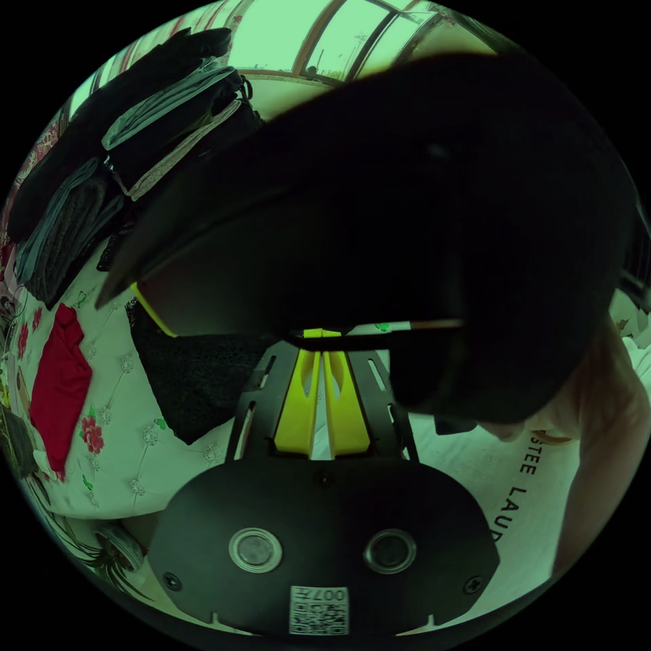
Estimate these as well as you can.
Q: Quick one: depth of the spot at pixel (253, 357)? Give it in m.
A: approx. 0.314 m
